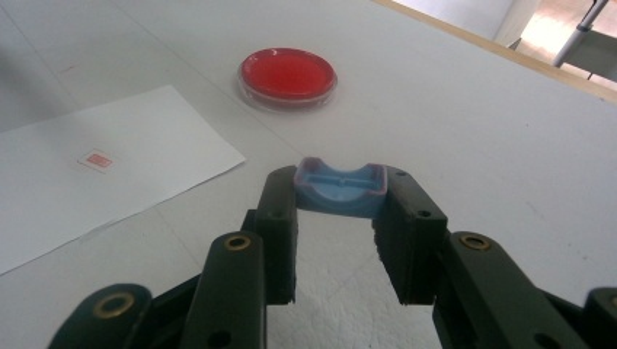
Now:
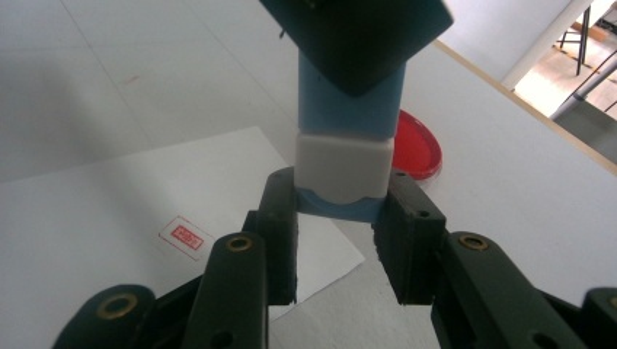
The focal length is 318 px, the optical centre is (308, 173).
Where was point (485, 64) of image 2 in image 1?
[477, 19]
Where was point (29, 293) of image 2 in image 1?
out of view
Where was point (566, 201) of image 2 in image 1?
[479, 102]
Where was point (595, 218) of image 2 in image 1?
[509, 112]
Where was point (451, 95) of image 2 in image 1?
[374, 36]
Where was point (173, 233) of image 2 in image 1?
[89, 159]
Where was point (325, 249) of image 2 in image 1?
[214, 157]
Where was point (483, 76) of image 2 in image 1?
[426, 18]
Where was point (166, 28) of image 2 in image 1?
[102, 29]
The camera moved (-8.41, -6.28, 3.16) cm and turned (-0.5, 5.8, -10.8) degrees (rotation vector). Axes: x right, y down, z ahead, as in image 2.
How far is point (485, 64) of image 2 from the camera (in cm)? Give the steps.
Same point in image 1: (477, 19)
Lens distortion: small
With the camera's turn undone = (477, 19) rotated by (0.5, -5.8, 10.8) degrees = (463, 53)
Shift in x = 463 - 485 = -22 px
Pixels from centre = 463 - 308 = 155 px
Depth = (focal length × move right - pixels from centre × move ahead) / shift = (318 × (-8.41) - 155 × 3.16) / (-22) = (-2674.38 - 489.8) / (-22) = -3164.18 / (-22) = 143.8 cm
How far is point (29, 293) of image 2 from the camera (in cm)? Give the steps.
Same point in image 1: out of view, so can't triangulate
Depth by eye ≈ 11.1 cm
